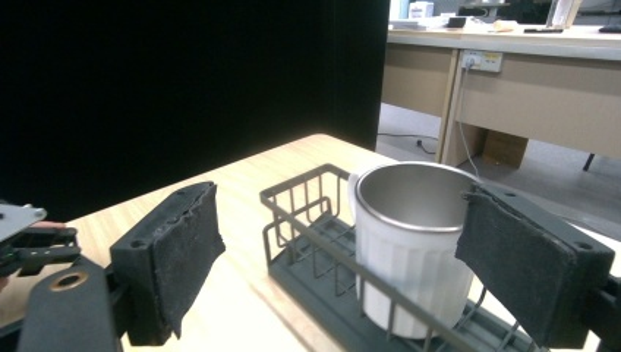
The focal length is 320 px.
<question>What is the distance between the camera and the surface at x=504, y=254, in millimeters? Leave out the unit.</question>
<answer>82</answer>
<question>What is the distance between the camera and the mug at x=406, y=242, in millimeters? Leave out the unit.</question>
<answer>181</answer>
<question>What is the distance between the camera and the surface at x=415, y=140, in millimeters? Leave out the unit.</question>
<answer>2281</answer>
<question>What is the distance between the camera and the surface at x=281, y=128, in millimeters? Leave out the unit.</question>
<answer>1327</answer>
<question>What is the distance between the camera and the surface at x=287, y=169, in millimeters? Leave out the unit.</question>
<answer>566</answer>
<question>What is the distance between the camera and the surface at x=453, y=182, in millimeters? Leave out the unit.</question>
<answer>234</answer>
